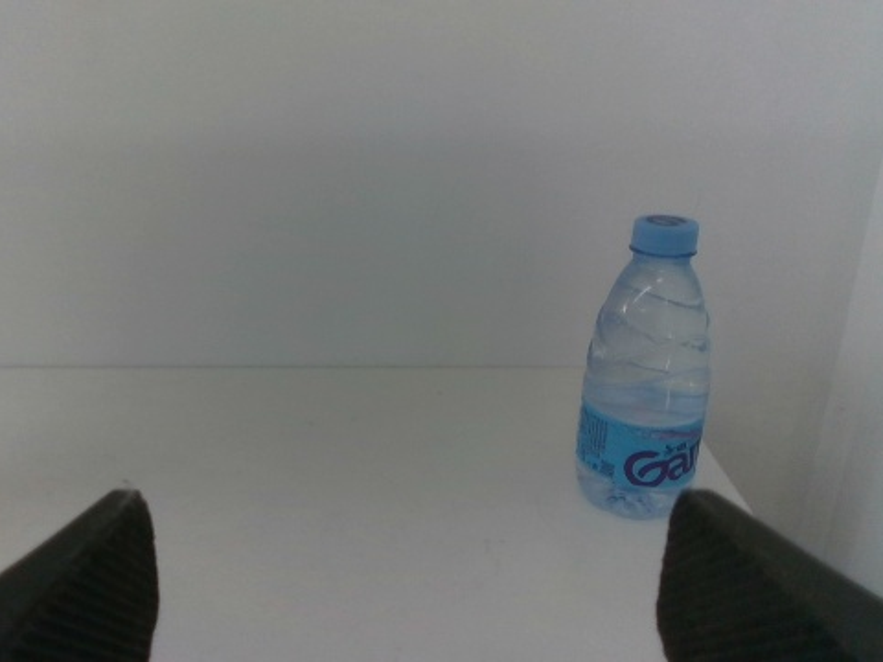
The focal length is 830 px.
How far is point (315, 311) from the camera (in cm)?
64.6
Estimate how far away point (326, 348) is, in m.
0.657
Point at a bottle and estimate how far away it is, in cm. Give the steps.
Location: (646, 377)
Edge pixels: (630, 517), (665, 216)
Span in the image = √((665 - 630)² + (517 - 216)²) = 303 px
Actual span ≈ 16.5 cm
Distance from the camera = focal length · actual span / span in the image = 830 · 16.5 / 303 = 45.2 cm
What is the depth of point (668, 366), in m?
0.436
